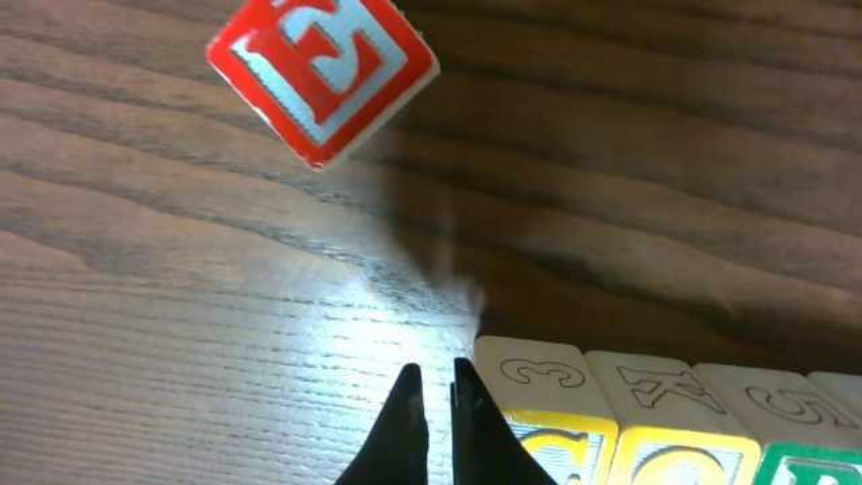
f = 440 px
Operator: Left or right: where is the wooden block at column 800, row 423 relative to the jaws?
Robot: Right.
